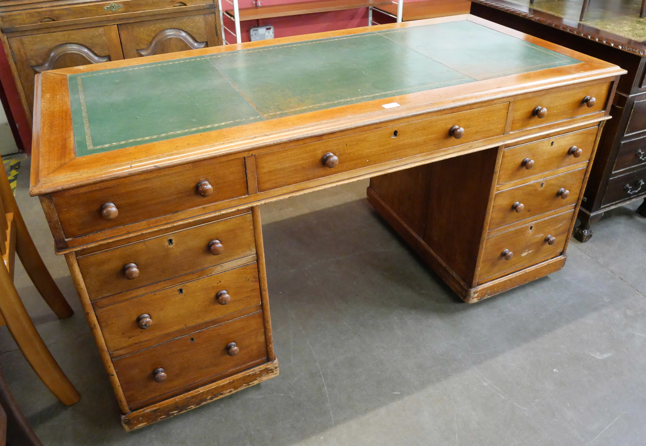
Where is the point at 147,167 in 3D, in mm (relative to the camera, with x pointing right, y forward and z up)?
(-418, 1171, 131)

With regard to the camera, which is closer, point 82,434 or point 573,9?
point 82,434

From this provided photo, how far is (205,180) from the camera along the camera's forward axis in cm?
127

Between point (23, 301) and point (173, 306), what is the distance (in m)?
1.11

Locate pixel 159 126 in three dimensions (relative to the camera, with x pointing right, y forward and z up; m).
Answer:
(-0.44, 1.33, 0.26)

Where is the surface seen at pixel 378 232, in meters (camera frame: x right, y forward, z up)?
(0.28, 2.53, -0.05)

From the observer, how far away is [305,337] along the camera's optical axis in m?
1.95

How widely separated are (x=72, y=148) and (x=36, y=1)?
6.08 ft

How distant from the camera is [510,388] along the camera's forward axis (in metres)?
1.74

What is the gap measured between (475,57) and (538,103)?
31 centimetres

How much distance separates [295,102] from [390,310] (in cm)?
102

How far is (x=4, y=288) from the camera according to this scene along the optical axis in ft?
4.63

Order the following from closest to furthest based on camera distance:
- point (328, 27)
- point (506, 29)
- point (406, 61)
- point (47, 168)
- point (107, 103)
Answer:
point (47, 168), point (107, 103), point (406, 61), point (506, 29), point (328, 27)

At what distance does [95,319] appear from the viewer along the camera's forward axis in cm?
134

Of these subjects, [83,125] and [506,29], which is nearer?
[83,125]

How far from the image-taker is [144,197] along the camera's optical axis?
1.22 metres

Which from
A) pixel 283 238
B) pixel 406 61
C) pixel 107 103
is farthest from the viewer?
pixel 283 238

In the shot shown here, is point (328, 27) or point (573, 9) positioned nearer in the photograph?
point (573, 9)

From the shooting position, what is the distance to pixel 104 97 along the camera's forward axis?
4.94ft

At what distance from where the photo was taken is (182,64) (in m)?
1.75

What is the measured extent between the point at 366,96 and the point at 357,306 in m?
0.95

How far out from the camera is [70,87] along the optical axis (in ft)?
5.17

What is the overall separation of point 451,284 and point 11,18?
101 inches
